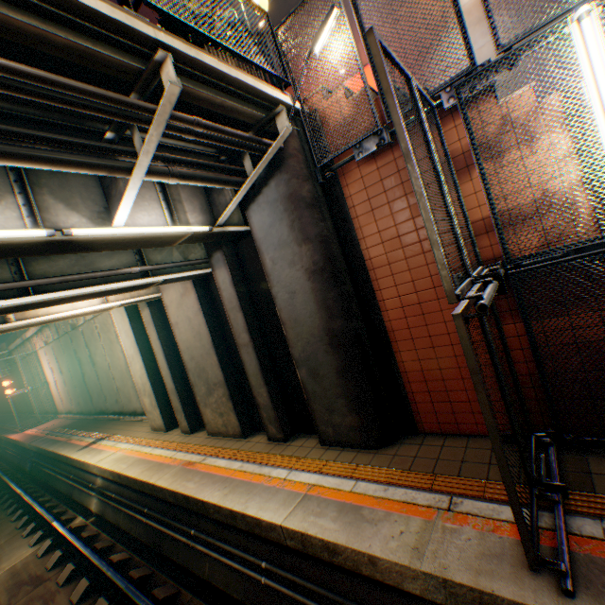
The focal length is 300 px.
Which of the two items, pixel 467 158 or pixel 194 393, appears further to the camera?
pixel 194 393

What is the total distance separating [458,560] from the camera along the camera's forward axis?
3.04m

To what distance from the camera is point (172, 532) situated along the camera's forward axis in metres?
6.14

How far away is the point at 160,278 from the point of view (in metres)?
6.10

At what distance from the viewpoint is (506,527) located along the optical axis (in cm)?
322

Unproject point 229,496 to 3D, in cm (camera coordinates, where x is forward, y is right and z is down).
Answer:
(535, -130, 343)

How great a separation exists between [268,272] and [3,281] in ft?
13.2

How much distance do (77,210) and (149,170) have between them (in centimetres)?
114

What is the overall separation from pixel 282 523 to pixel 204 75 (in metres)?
6.06

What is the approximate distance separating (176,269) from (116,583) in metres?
6.04

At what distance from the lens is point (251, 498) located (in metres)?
5.09

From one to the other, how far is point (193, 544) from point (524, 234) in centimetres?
749

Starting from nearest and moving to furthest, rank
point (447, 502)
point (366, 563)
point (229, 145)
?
point (366, 563) < point (447, 502) < point (229, 145)

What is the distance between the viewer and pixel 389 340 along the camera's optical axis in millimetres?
5348

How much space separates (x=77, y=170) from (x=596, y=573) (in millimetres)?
6388

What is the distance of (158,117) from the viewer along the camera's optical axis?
10.5 feet

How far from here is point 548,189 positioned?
370 centimetres

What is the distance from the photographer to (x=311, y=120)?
5.03 m

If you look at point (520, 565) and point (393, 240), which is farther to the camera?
point (393, 240)

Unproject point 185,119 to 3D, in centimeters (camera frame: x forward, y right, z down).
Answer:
(367, -142, -222)

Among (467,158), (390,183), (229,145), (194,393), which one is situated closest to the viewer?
(467,158)

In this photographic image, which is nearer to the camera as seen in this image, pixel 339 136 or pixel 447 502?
pixel 447 502

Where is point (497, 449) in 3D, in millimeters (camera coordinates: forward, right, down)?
(2592, 1673, 1259)
